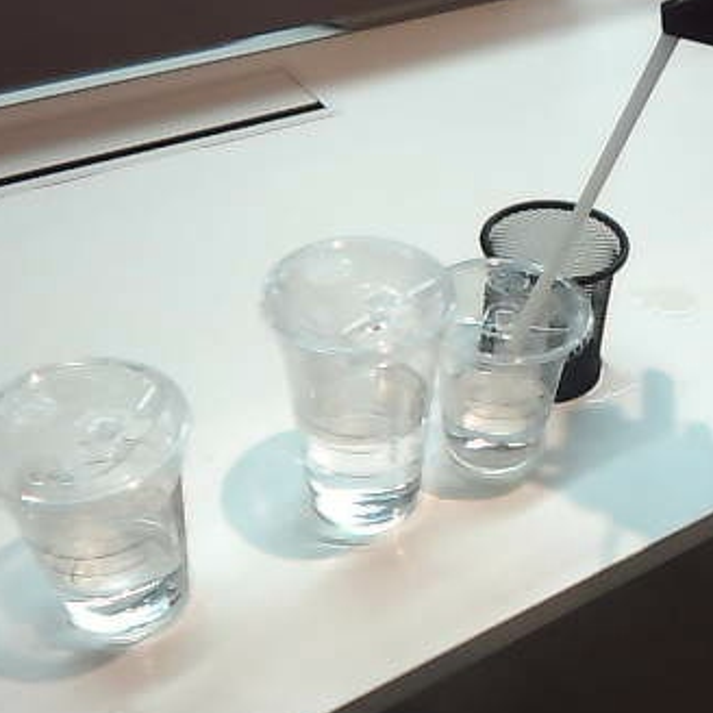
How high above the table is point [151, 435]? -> 12.2 cm
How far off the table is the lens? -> 43.5 cm
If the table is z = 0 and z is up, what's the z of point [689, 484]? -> 0.0 cm
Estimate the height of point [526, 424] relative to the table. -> 5.2 cm
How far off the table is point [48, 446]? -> 12.2 cm
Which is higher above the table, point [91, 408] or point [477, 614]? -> point [91, 408]
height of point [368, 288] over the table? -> 14.6 cm
